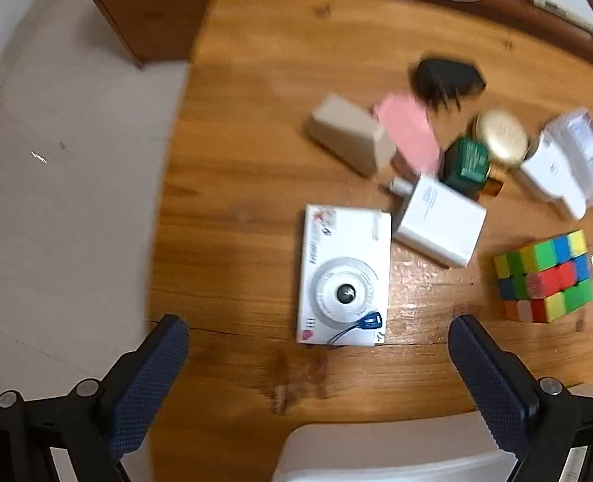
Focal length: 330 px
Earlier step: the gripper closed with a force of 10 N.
distance from camera to the colour cube seen at (546, 277), in cm? A rough figure will do.

Close to 17 centimeters.

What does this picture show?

A robot gripper's two dark-padded fingers are over a wooden surface holding a white rectangular item with a round dial-like feature, a colourful puzzle cube and various other small objects.

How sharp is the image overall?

It is rather soft, with the objects towards the top looking blurry.

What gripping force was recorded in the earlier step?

10 N

Find the depth of the beige block seen at (351, 133). Give it in cm. A rough figure will do.

The beige block seen at (351, 133) sits about 21 centimeters away.

Give the 3D distance separating the wooden table seen at (262, 93) and the point seen at (445, 77). Give it in cm. A rough figure will do.

~15 centimeters

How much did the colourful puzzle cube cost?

The photo can't tell us its price.

